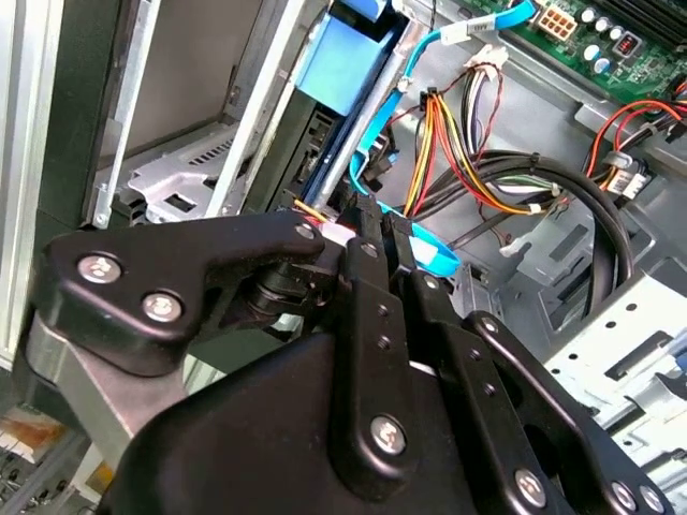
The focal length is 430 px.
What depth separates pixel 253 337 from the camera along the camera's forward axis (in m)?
0.18

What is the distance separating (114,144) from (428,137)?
6.08 inches

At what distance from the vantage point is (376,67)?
14.7 cm

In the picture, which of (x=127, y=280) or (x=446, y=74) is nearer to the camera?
(x=127, y=280)

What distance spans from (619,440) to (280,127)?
0.20 meters

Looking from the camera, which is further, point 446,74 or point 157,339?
point 446,74

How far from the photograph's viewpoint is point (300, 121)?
0.16 meters

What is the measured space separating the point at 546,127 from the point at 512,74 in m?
0.04

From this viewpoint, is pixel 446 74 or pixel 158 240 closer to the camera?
pixel 158 240

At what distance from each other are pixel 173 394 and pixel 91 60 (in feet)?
0.42

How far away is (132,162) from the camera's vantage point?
0.20m

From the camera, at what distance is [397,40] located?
5.80 inches

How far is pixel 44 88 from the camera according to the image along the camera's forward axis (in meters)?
0.34

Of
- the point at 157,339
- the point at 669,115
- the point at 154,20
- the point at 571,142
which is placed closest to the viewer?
the point at 157,339

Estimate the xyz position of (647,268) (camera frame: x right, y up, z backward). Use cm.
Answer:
(14.3, -0.6, -19.7)

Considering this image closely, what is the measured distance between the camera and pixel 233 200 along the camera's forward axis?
0.18 meters

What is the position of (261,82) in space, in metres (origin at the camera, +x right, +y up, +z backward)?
(-0.029, 0.063, -0.154)

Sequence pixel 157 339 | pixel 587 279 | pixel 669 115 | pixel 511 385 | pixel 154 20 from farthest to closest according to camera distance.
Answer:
pixel 587 279
pixel 669 115
pixel 154 20
pixel 511 385
pixel 157 339

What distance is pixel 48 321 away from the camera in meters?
0.07

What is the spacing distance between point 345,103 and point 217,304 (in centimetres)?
8.9

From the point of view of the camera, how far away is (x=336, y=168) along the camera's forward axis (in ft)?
0.56

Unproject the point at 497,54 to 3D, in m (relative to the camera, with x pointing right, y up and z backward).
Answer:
(0.094, 0.122, -0.255)
